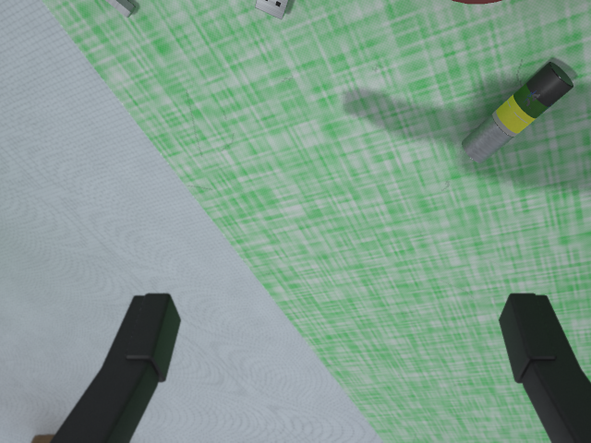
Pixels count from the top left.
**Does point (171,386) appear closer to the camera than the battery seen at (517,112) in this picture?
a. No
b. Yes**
a.

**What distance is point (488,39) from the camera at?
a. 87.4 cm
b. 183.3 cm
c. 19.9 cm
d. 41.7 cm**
c.

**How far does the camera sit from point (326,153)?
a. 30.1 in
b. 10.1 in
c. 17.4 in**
b.

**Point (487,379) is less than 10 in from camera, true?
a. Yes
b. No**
b.

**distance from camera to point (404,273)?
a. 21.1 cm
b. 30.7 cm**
b.

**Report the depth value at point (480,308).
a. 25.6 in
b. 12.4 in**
b.

